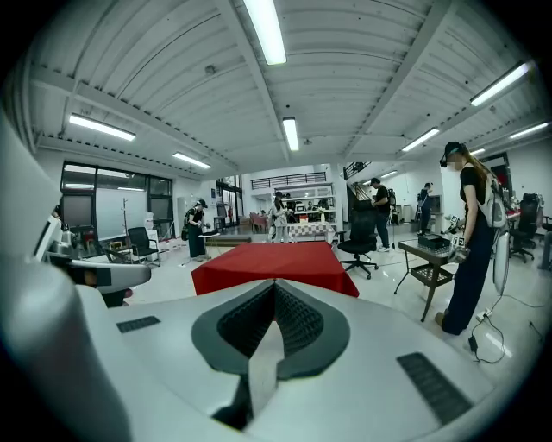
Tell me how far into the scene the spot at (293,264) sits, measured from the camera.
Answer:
The camera is 0.650 meters from the spot at (293,264).
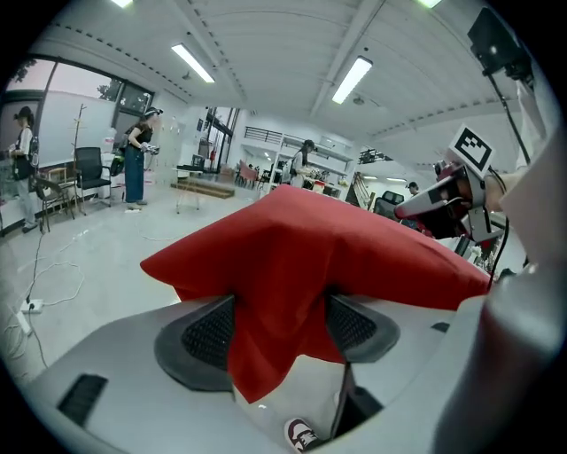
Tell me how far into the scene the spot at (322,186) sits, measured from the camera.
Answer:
The camera is 2.060 meters from the spot at (322,186).
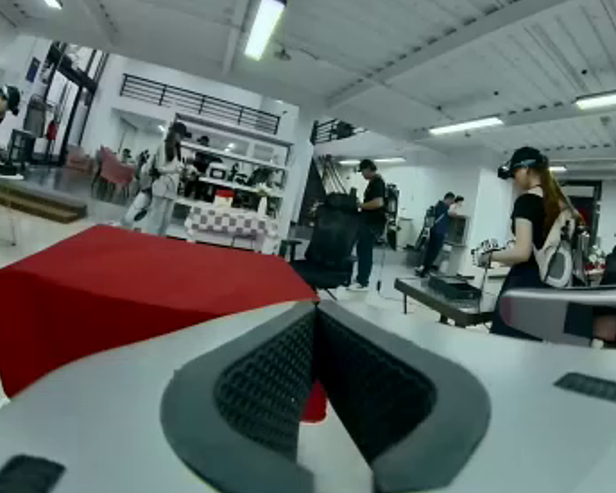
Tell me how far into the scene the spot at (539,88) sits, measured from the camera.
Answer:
The camera is 2.176 meters from the spot at (539,88).
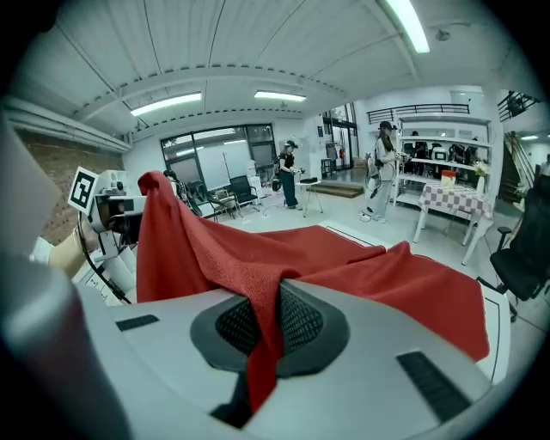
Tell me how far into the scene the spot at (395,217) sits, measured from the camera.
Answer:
The camera is 1.792 meters from the spot at (395,217).
